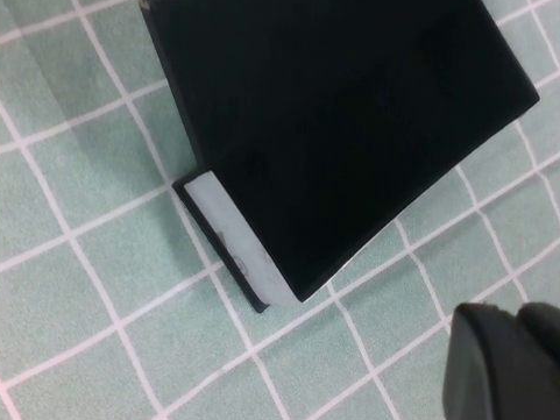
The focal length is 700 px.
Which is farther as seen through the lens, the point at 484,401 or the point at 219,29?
the point at 219,29

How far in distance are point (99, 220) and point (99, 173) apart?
0.061 ft

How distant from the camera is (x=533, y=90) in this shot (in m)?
0.338

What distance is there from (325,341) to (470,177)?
11.7 centimetres

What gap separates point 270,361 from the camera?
294 millimetres

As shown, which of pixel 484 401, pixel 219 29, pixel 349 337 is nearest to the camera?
pixel 484 401

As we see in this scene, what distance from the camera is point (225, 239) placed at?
0.925ft

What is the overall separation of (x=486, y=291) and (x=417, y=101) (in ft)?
0.349

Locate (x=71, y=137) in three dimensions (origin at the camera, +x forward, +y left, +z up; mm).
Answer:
(270, 81, 28)

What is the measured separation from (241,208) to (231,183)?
10 millimetres

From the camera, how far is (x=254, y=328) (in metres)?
0.293

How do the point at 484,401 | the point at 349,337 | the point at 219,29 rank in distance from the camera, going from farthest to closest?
the point at 349,337 → the point at 219,29 → the point at 484,401

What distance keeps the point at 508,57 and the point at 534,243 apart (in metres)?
0.099

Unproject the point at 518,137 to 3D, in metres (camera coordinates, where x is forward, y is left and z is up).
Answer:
(0.376, -0.124, 0.038)

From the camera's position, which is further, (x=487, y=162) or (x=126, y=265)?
(x=487, y=162)

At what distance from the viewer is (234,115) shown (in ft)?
0.836

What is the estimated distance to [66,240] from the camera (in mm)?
262

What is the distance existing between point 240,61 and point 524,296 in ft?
0.661

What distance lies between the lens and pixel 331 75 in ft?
0.925

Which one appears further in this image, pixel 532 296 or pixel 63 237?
pixel 532 296

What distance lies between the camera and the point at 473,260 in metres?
0.352

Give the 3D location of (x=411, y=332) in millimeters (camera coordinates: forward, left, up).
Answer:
(329, -60, -56)

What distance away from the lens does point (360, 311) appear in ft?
1.042
